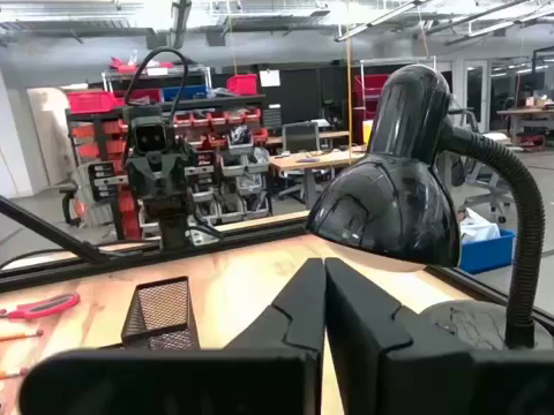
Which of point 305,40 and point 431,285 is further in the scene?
point 305,40

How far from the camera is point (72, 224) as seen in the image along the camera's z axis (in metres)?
3.294

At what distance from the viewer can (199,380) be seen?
0.115 ft

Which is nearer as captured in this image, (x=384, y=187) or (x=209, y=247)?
(x=384, y=187)

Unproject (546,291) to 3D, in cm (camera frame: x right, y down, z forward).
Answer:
(146.4, 45.5, 198.6)

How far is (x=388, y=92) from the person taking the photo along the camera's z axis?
0.290 m

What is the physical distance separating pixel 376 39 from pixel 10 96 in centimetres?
457.4

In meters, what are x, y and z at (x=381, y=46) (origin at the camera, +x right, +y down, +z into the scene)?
(1.355, -2.085, 4.830)

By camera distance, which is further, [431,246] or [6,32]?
[6,32]

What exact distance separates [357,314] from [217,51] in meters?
5.123

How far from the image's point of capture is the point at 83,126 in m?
2.585

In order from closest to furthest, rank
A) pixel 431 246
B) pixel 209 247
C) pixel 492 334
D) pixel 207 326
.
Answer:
pixel 431 246
pixel 492 334
pixel 207 326
pixel 209 247

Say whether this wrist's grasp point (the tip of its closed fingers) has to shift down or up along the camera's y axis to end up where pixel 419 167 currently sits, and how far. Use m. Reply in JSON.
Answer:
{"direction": "up", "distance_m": 0.047}

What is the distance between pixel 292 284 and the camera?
0.087 meters

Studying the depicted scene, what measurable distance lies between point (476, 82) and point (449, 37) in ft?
2.243

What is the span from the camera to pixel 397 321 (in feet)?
0.218

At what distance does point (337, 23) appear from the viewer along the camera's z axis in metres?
4.701

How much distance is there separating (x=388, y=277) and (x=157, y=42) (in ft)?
16.890

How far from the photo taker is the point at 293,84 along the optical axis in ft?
14.252

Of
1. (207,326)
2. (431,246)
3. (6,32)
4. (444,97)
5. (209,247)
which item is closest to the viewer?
(431,246)

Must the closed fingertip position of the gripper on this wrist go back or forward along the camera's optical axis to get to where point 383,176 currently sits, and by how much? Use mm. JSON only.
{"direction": "forward", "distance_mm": 158}

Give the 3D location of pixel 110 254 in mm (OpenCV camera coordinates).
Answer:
(-312, 88, 709)

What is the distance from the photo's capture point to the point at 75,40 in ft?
15.485

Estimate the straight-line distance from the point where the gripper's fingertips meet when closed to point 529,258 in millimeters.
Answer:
217

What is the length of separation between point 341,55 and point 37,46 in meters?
3.779

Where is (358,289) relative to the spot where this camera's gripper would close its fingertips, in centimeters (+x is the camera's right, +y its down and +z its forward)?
(0.4, -0.1, -2.8)

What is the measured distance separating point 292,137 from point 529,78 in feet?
11.261
